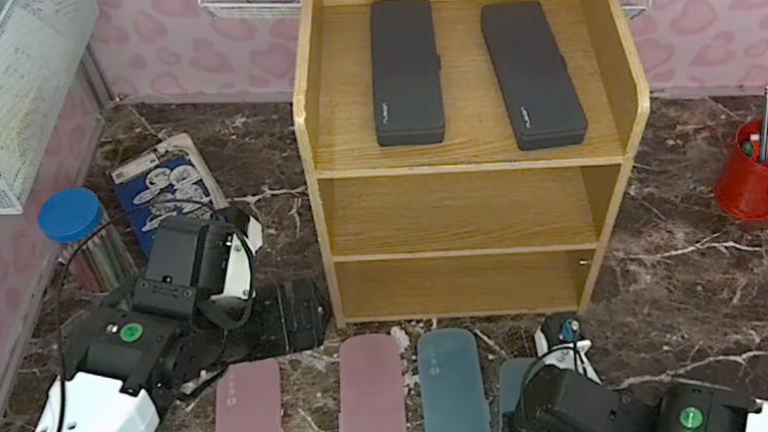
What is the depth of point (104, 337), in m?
0.535
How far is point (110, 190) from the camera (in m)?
1.106
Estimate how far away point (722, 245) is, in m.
1.053
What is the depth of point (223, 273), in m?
0.626
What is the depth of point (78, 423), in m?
0.487
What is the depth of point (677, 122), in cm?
120.4
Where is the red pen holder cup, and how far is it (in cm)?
(762, 166), 102.3 cm
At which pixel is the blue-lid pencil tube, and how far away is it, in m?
(94, 257), 0.875 m
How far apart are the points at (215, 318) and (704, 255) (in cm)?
69.3
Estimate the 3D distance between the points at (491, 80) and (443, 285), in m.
0.314
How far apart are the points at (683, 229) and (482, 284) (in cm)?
31.1
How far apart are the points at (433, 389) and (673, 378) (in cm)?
29.7
